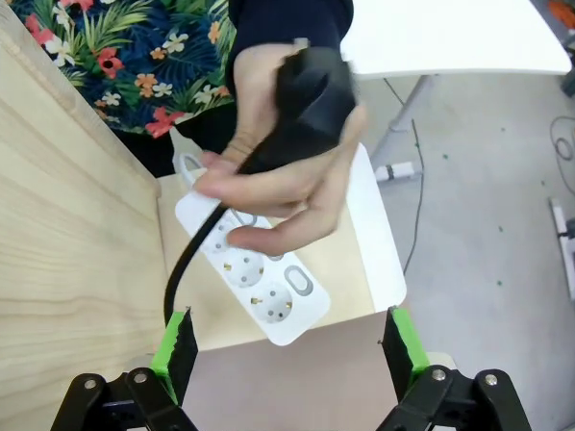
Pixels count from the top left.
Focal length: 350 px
- the power strip at (254, 267) range from camera: 324 mm
- excess range of pixel (444, 225) relative to pixel (463, 397): 1278 mm
- extra camera distance pixel (506, 18) compared to pixel (217, 265): 248 mm
- pixel (81, 99) compared to pixel (504, 121), nearer: pixel (81, 99)
- depth to pixel (382, 76): 513 mm
